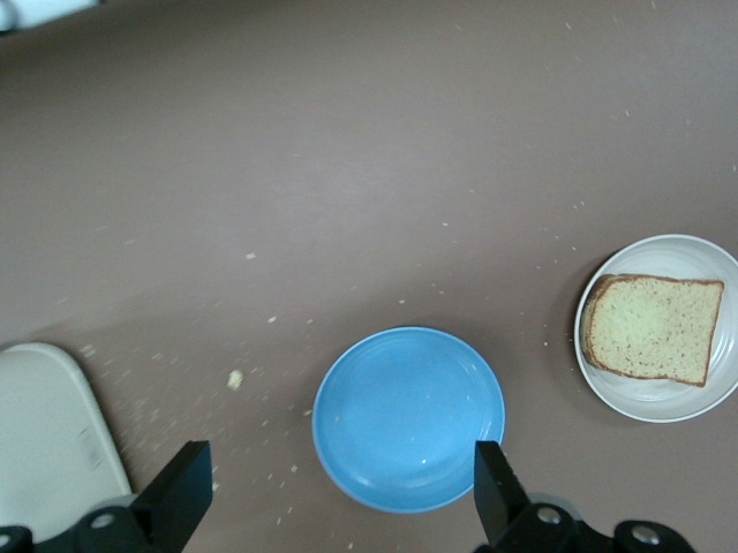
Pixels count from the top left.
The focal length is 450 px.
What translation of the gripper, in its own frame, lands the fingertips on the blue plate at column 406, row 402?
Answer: 4.6 cm right, 9.4 cm down, 30.5 cm forward.
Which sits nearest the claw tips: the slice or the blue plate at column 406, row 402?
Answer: The blue plate.
